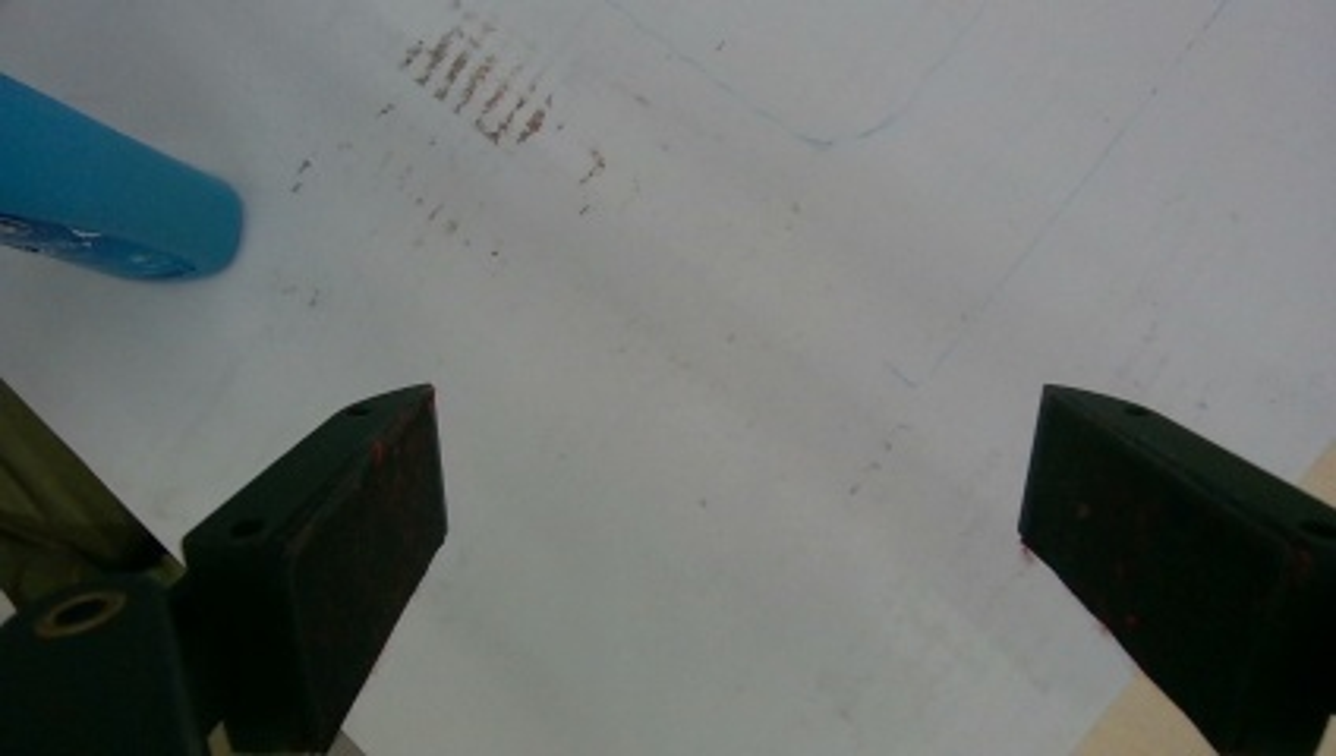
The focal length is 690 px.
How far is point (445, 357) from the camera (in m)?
0.304
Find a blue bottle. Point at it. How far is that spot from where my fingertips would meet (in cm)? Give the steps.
Where the fingertips would meet: at (720, 417), depth ≈ 11.2 cm
Blue bottle: at (108, 206), depth ≈ 26.5 cm
Ahead = object depth - fingertip depth = 26.5 - 11.2 = 15.3 cm
Right of the fingertips ≈ -22.6 cm
Down from the fingertips ≈ -7.3 cm
Distance = √(ahead² + right² + down²) = √(15.3² + (-22.6)² + (-7.3)²) = 28.3 cm
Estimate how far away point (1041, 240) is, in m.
0.277
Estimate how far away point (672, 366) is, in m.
0.291
